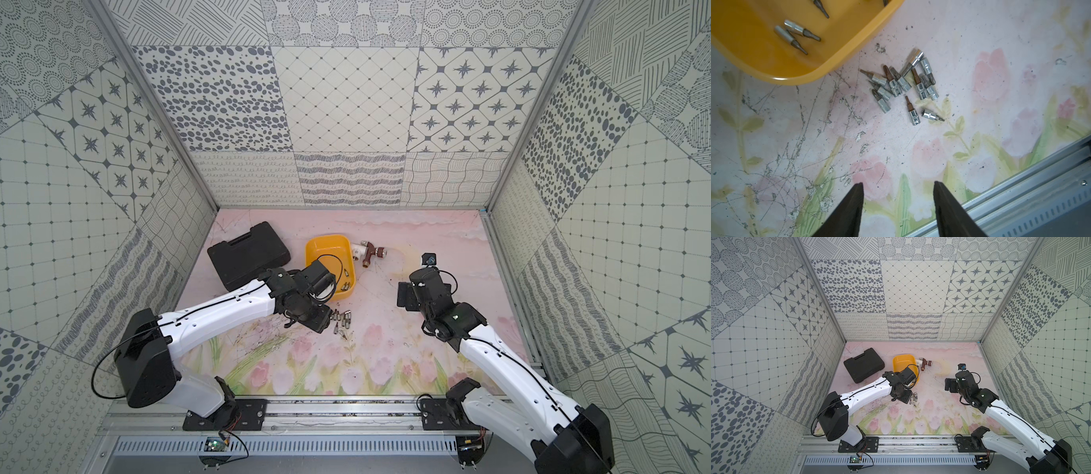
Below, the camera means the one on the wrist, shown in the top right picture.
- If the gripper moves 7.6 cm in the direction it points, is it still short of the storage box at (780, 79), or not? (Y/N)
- N
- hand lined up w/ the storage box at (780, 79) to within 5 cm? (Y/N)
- N
